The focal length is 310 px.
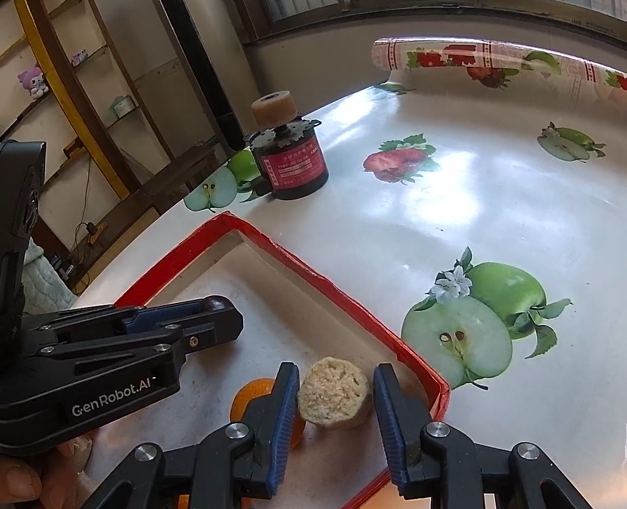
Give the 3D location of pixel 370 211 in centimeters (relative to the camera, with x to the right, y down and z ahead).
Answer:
(4.2, -3.3, 22.9)

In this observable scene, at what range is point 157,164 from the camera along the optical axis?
1771 mm

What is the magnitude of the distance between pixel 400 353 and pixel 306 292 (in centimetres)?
7.9

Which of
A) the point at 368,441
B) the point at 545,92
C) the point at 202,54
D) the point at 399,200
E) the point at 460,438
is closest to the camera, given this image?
the point at 460,438

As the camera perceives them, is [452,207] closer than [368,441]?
No

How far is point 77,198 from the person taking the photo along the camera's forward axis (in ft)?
4.955

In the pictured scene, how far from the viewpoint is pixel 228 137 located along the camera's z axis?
1.748m

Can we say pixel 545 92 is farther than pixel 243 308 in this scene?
Yes

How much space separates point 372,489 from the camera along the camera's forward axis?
0.278ft

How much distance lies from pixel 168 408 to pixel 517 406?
0.194 meters

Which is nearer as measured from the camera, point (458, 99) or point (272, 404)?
point (272, 404)

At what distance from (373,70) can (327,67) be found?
28.4 cm

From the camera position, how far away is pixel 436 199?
0.713 ft

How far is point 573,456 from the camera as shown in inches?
3.04

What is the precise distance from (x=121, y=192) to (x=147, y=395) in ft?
6.707

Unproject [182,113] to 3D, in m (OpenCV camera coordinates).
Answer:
(-0.848, -0.932, 1.731)

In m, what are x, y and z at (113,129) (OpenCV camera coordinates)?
(-1.209, -0.791, 1.472)

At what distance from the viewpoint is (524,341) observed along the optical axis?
12.5cm

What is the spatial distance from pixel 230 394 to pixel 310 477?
2.58 inches

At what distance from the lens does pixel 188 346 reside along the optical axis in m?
0.133

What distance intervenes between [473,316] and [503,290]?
0.026 metres

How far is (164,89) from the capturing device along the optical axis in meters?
1.623

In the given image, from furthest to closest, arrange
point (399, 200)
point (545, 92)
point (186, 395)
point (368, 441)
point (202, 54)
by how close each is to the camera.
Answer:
point (202, 54) → point (545, 92) → point (399, 200) → point (186, 395) → point (368, 441)
